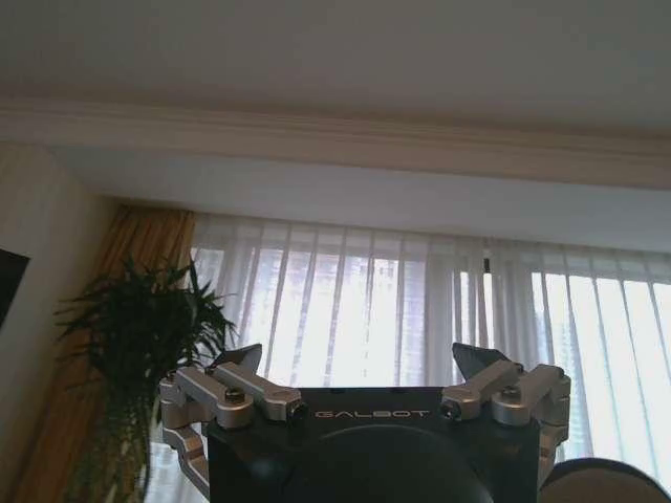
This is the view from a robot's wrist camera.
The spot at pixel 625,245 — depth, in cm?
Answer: 248.6 cm
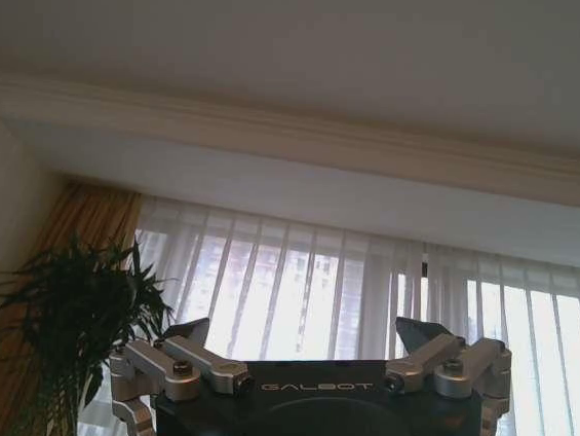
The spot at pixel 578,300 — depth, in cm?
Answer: 268.2 cm
